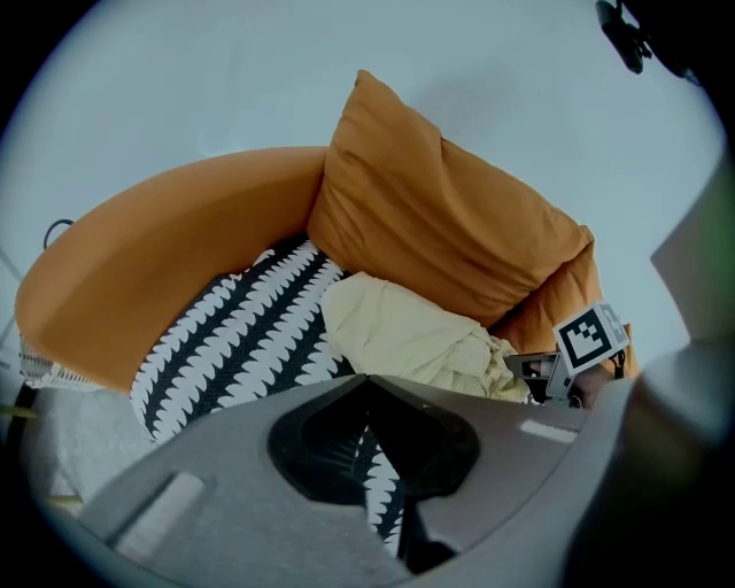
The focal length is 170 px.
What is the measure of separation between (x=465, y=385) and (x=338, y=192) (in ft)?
1.195

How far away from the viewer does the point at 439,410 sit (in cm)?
6.2

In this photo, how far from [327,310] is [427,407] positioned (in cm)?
20.4

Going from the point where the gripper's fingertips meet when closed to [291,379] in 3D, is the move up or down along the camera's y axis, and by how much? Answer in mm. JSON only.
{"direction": "down", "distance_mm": 55}

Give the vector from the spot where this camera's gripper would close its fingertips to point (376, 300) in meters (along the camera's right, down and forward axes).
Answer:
(0.008, -0.042, 0.143)

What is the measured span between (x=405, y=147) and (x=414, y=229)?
4.89 inches

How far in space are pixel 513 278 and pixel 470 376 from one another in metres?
0.187

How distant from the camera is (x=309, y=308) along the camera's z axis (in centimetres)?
26.1

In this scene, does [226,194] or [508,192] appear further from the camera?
[508,192]

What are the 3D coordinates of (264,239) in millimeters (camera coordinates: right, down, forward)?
(-176, -93, 272)

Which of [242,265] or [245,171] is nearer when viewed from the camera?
[245,171]

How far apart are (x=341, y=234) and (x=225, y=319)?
23.5cm

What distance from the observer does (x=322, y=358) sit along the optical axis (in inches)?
8.75

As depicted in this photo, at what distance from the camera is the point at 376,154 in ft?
0.708

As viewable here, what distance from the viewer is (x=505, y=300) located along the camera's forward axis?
286mm

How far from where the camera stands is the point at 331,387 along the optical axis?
8.7 centimetres

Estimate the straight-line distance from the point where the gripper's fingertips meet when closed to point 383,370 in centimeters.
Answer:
10.0

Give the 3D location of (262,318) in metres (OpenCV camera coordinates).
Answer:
(-0.143, 0.037, 0.220)

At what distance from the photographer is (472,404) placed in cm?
6.3

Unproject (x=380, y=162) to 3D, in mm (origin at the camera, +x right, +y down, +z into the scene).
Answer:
(22, -191, 220)

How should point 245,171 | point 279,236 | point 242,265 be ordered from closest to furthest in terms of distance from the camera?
point 245,171 < point 242,265 < point 279,236

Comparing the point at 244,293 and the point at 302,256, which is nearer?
the point at 244,293

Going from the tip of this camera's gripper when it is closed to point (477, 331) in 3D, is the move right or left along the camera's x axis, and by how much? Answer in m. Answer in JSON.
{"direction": "right", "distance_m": 0.162}

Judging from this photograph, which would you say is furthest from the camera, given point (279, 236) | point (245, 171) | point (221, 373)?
point (279, 236)

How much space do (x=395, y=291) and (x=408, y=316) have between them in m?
0.048

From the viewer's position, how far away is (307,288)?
0.928 feet

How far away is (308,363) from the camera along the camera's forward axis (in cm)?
21.3
